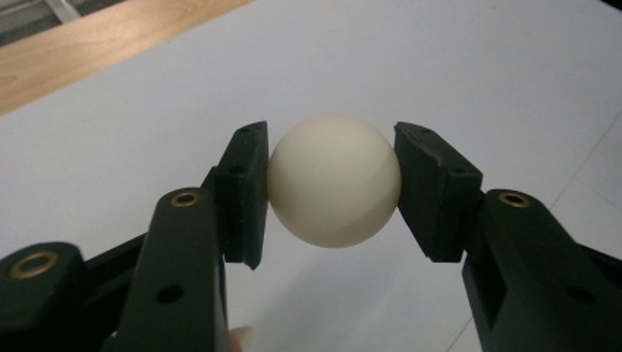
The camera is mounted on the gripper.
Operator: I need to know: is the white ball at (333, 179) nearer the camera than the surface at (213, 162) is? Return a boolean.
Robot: true
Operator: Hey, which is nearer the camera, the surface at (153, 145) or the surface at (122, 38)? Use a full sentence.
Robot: Of the surface at (153, 145) and the surface at (122, 38), nearest the camera position is the surface at (153, 145).
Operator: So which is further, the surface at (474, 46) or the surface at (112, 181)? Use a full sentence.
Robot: Ranking the surface at (474, 46) and the surface at (112, 181) by depth, the farther comes out as the surface at (474, 46).
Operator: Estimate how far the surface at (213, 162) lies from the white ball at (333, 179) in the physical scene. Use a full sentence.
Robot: The actual distance between the white ball at (333, 179) and the surface at (213, 162) is close to 13.9 centimetres.
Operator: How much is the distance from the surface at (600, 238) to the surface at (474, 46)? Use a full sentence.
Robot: Measured in 3D, the distance from the surface at (600, 238) to the surface at (474, 46) is 18.9 centimetres.
